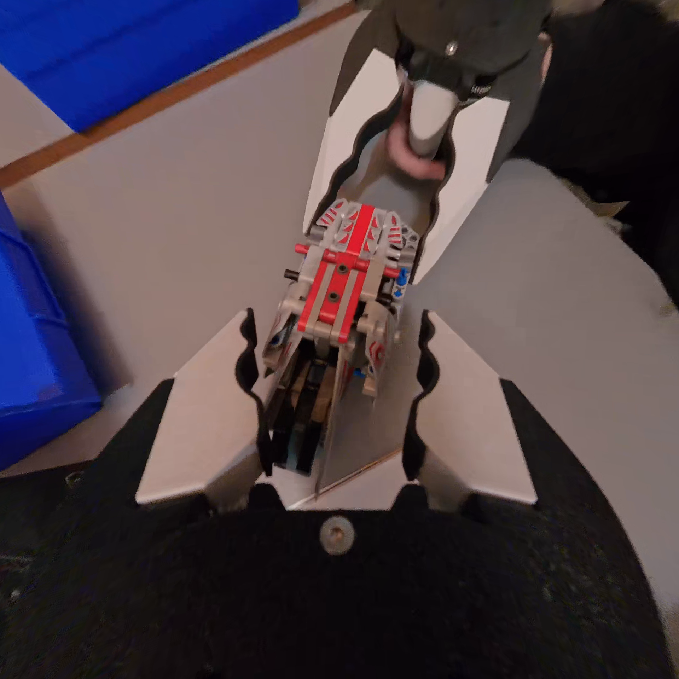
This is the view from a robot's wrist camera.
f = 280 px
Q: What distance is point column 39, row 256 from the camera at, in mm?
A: 244 mm
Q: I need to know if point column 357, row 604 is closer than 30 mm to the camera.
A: No
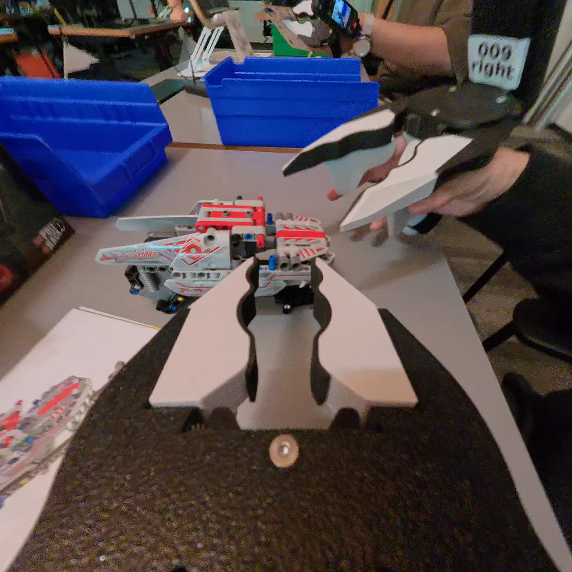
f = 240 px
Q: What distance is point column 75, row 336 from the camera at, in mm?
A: 209 mm
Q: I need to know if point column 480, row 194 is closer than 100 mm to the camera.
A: No
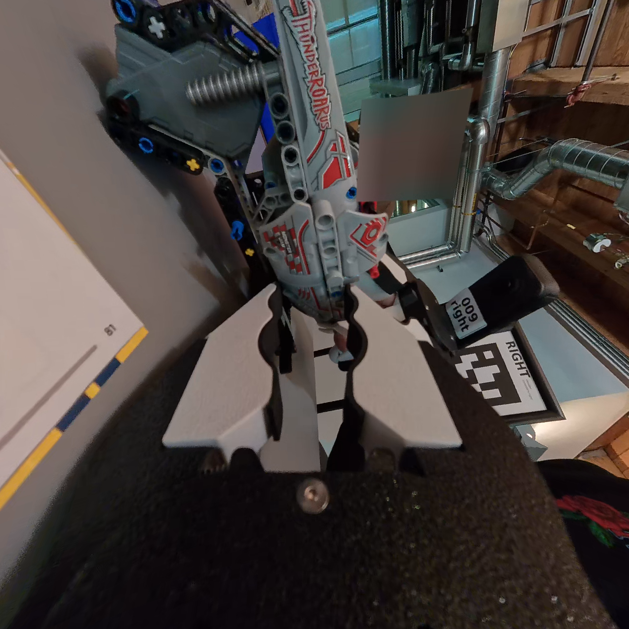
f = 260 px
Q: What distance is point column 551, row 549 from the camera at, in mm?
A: 47 mm
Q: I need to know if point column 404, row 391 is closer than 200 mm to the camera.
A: Yes
